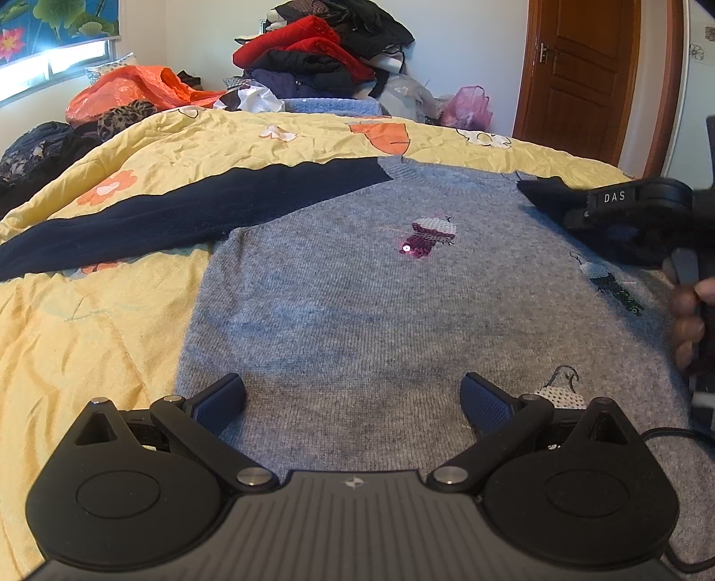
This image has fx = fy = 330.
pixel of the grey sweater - column 357, row 313
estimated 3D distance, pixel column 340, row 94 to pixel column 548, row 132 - 1.459 m.
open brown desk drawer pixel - Not in this picture.
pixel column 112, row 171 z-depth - 0.376 m.
